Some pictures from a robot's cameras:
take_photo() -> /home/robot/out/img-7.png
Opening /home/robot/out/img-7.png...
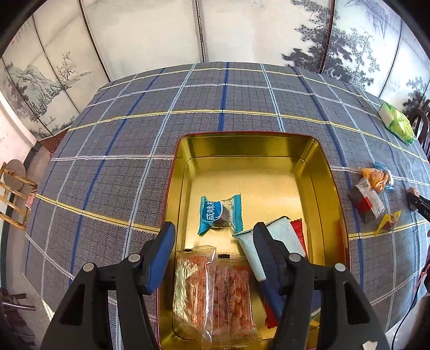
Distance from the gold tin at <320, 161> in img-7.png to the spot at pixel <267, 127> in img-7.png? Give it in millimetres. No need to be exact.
~113 millimetres
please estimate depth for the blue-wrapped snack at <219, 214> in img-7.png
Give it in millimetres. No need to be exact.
~161 millimetres
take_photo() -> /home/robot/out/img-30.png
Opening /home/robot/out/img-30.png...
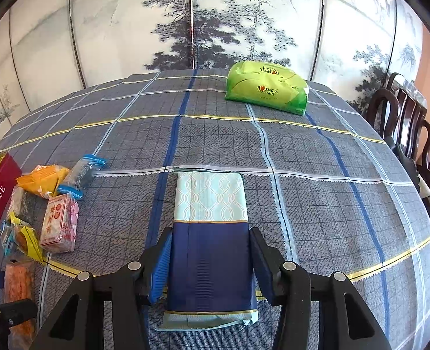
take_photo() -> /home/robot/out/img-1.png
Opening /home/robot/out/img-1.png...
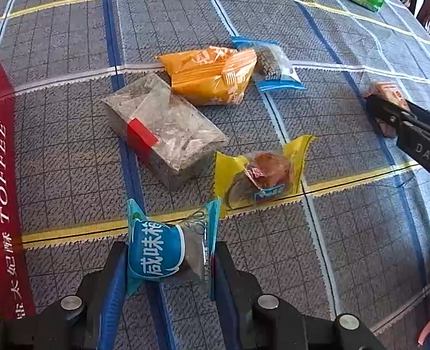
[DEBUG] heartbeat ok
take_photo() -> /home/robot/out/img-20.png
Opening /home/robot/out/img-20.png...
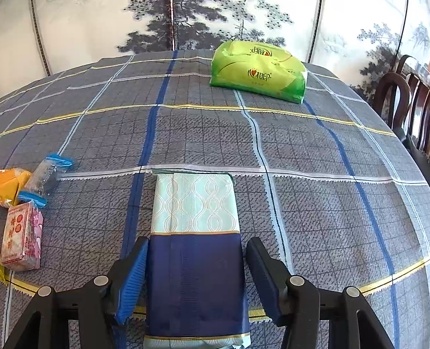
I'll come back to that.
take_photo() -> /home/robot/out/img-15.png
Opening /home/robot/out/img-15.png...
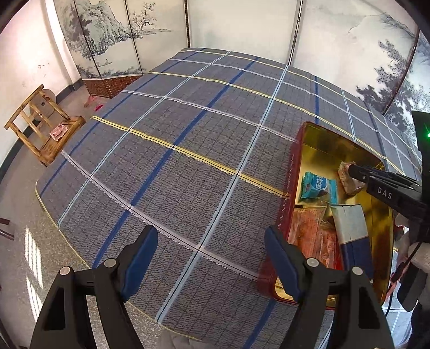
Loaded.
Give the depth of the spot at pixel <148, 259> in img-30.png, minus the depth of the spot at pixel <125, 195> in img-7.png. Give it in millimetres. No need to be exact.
-133 millimetres
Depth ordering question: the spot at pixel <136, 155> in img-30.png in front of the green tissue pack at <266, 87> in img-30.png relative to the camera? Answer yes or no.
Yes
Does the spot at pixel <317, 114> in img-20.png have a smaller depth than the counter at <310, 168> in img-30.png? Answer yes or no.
No
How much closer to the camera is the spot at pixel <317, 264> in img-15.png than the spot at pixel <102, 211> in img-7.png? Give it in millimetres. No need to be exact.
136 millimetres
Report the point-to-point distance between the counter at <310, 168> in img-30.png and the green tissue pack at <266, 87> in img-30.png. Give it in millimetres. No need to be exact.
~144 millimetres
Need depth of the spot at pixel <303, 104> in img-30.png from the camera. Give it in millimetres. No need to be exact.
~241 millimetres
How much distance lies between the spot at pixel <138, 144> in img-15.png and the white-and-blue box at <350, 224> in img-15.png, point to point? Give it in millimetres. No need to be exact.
~327 millimetres
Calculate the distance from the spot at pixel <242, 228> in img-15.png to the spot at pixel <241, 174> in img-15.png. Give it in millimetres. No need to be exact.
~74 millimetres
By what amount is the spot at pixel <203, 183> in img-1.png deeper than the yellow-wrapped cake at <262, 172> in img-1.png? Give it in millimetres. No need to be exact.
~21 millimetres
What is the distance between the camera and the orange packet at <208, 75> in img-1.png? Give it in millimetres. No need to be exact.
~149 millimetres
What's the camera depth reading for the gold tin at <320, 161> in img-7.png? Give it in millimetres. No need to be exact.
~170 millimetres
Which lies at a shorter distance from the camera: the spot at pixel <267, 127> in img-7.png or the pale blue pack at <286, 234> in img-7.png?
The pale blue pack at <286, 234> in img-7.png
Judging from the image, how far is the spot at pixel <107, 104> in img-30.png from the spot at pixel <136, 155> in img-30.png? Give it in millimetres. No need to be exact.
~210 millimetres
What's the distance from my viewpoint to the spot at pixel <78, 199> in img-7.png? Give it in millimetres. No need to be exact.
~214 millimetres
